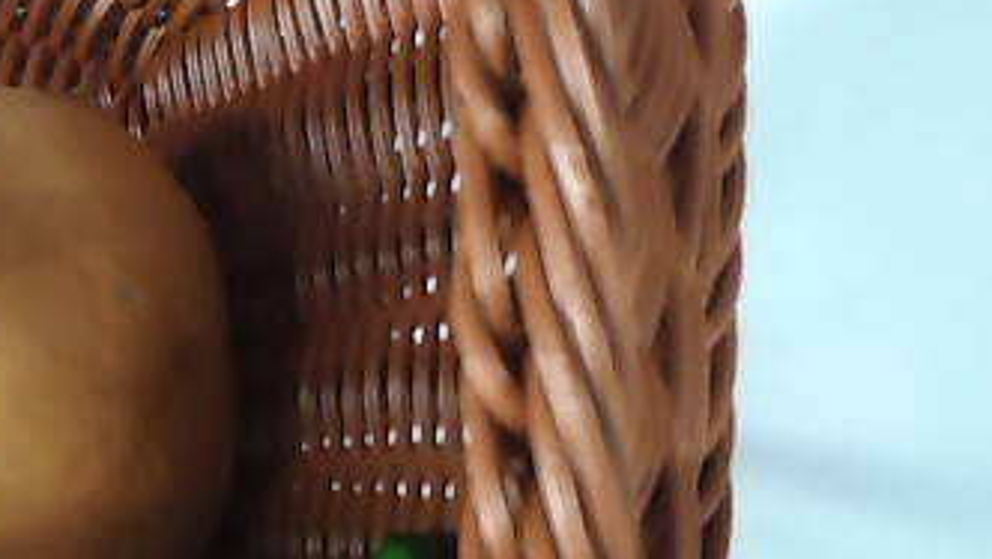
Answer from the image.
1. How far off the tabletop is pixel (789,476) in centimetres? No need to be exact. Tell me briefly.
It's 0 centimetres up.
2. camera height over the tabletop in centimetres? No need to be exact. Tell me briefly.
The camera is at 28 centimetres.
